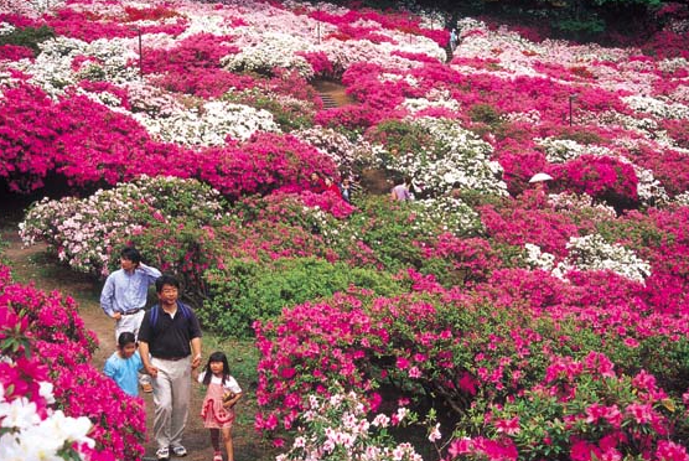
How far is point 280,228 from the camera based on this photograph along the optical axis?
10.6m

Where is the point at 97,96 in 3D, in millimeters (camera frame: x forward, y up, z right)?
(14964, 2499, -4595)

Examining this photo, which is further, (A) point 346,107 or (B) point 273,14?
(B) point 273,14

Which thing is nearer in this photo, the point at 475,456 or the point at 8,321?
the point at 8,321

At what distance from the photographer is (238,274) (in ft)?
30.0

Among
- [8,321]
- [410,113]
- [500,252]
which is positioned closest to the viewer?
[8,321]

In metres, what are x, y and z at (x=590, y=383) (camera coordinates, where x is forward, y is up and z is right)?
(4.77, -0.90, 1.44)

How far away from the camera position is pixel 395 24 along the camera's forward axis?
31559mm

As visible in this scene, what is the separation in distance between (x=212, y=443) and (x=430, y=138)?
10870mm

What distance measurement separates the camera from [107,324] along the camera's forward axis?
29.9ft

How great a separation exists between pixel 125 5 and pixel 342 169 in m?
15.5

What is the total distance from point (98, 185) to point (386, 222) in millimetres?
4581

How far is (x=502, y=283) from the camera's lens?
401 inches

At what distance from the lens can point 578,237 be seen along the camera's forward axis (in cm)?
1242

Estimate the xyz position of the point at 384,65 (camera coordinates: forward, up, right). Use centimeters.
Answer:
(2338, 477, 116)

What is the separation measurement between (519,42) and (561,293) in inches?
963

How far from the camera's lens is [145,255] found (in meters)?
9.46

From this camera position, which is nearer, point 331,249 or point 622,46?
point 331,249

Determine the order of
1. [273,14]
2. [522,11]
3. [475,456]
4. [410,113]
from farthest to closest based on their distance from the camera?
[522,11]
[273,14]
[410,113]
[475,456]

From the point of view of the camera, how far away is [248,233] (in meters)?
10.5

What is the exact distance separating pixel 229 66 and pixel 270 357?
1469cm

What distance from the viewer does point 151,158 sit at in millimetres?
12455

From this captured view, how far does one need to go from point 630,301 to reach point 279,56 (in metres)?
13.5
